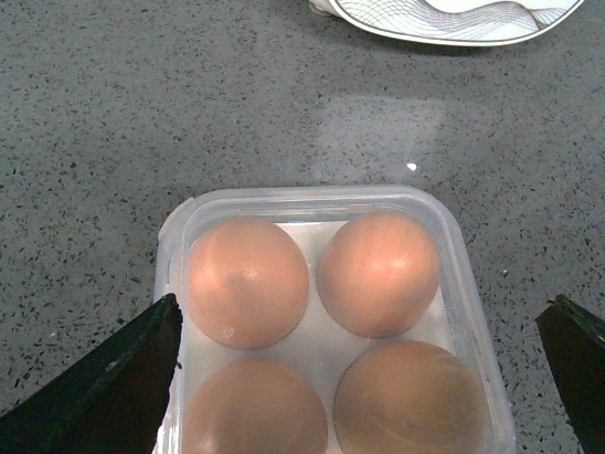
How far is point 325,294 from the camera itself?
0.497 feet

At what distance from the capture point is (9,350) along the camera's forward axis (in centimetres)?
17.1

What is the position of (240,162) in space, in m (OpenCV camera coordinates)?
(-0.031, -0.032, 0.222)

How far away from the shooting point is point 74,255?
19.1cm

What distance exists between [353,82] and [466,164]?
0.266ft

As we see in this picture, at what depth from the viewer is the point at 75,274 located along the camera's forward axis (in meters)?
0.187

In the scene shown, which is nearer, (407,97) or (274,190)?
(274,190)

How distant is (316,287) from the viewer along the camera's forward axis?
16.2 centimetres

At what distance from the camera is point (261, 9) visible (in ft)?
0.916

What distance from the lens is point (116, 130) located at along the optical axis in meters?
0.223

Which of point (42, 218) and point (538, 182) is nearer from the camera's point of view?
point (42, 218)

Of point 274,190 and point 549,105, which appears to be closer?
point 274,190

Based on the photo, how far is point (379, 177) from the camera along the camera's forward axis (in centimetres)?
22.8

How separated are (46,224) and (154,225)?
0.149 feet

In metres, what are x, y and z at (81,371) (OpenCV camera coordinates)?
(-0.037, 0.024, 0.075)

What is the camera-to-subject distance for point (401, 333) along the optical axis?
0.152m

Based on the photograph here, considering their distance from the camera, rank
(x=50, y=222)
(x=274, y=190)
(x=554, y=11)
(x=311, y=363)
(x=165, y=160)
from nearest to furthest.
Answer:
(x=311, y=363), (x=274, y=190), (x=50, y=222), (x=165, y=160), (x=554, y=11)

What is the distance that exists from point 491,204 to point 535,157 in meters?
0.050

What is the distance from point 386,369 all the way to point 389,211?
50 millimetres

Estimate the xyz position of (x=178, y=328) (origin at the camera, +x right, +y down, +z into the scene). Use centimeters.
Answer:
(-2.8, 2.3, 10.1)

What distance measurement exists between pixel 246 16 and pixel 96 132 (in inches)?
4.74

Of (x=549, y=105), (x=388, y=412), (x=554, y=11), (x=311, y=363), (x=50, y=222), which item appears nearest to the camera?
(x=388, y=412)

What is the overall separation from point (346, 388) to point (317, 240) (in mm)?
54
